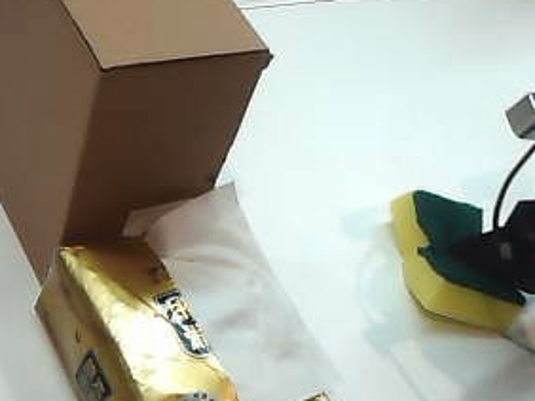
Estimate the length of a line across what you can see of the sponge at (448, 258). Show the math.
Physical size ≈ 10.2 cm
Endpoints: (417, 193), (482, 327)
Size in the image = √((482 - 417)² + (327 - 193)²) = 149 px
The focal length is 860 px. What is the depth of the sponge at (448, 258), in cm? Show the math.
Distance = focal length · physical size / size in the image = 860 · 10.2 / 149 = 58.9 cm
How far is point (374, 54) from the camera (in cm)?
78.6
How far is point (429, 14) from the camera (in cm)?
87.4
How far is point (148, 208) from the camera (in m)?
0.466
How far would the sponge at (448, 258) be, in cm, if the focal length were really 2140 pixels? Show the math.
Distance = focal length · physical size / size in the image = 2140 · 10.2 / 149 = 146.5 cm
